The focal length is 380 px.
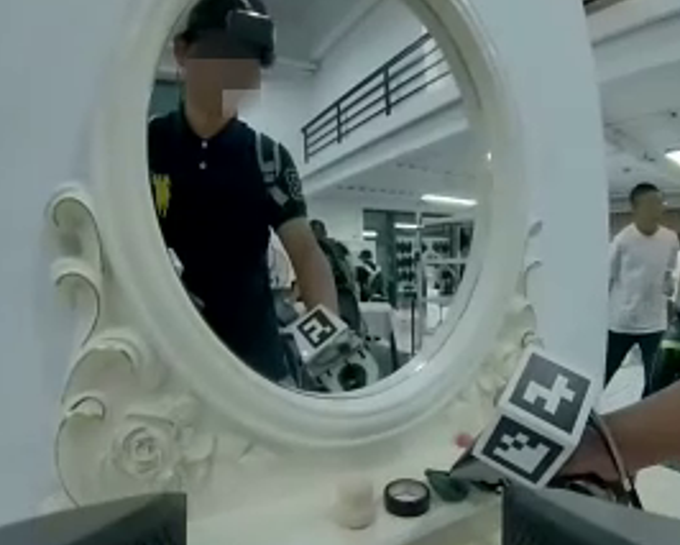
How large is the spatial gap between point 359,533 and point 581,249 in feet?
2.275

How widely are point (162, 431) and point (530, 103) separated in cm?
74.4

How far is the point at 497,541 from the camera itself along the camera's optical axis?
1.294ft

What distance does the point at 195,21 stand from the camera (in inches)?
14.17

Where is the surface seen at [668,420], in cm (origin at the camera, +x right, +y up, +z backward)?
(25.8, -11.2, -23.4)

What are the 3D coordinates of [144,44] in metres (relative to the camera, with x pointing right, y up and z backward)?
(-0.184, 0.218, -0.320)

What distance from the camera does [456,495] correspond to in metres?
0.368

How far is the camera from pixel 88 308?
0.297m

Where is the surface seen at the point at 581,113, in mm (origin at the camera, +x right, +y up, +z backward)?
(526, 357, -743)

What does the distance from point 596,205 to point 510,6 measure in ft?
1.496

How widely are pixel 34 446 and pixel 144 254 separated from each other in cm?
21.0

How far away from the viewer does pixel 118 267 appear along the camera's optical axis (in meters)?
0.303

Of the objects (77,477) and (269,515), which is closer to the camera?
(77,477)

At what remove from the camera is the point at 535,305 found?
1.942 feet

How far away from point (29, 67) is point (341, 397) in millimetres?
468

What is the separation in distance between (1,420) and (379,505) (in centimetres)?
38.4

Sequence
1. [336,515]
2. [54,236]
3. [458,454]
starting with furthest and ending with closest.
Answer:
[458,454] → [336,515] → [54,236]

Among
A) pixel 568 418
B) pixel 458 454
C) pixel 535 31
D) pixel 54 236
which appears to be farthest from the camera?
pixel 535 31

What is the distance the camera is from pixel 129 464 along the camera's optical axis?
0.958 feet

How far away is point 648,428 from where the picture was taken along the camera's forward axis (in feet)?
0.793

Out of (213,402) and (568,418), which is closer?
(568,418)

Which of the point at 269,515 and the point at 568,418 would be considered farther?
the point at 269,515

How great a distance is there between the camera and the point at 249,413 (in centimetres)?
35.4
